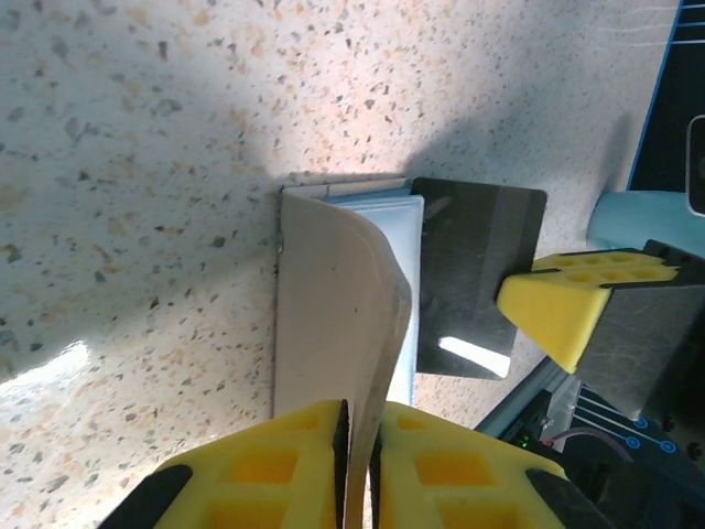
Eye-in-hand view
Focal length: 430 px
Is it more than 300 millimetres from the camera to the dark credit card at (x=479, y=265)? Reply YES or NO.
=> NO
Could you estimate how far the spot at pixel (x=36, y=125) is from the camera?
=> Roughly 8.1 centimetres
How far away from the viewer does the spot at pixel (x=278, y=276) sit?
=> Roughly 13.8 centimetres
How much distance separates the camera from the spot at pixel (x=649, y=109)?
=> Roughly 53.2 centimetres
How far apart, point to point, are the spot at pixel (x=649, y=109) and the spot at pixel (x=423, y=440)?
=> Roughly 62.7 centimetres
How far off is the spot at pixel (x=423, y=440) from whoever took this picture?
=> Roughly 7.0 centimetres
